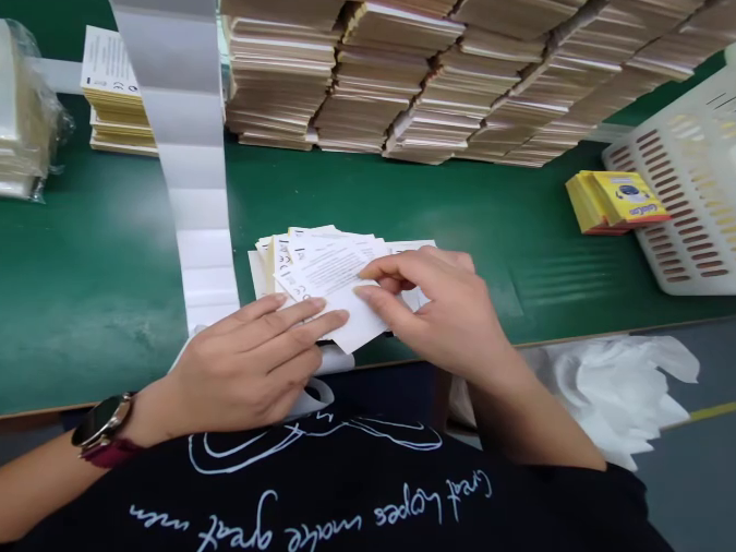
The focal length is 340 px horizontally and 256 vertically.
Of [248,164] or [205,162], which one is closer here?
[205,162]

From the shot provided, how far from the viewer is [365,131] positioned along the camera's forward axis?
35.7cm

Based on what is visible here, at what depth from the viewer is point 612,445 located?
545mm

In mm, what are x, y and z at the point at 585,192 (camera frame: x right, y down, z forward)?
(261, -134, 475)

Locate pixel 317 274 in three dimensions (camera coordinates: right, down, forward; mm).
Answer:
(-37, -1, 241)

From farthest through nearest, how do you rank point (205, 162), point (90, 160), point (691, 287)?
point (691, 287) → point (90, 160) → point (205, 162)

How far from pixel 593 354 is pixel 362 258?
1.358 ft

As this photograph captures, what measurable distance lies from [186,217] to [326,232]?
116mm

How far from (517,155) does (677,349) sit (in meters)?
0.387

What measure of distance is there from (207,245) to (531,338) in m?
0.356

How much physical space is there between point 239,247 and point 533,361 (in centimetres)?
49.1

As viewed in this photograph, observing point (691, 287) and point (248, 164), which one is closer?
point (248, 164)

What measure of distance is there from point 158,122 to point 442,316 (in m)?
0.228

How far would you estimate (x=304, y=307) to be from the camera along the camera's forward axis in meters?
0.215

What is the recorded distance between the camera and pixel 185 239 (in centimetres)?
26.3

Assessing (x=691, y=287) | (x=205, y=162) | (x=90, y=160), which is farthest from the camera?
(x=691, y=287)

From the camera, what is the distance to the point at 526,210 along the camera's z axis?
0.454 m

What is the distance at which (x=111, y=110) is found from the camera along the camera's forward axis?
0.225 meters

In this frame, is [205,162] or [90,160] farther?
[90,160]

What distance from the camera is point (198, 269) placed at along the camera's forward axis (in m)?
0.268

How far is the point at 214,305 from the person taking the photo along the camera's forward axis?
268 mm

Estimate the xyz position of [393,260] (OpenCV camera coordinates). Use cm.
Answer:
(1.5, -1.2, 22.6)

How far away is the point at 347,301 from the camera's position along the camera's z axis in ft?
0.796
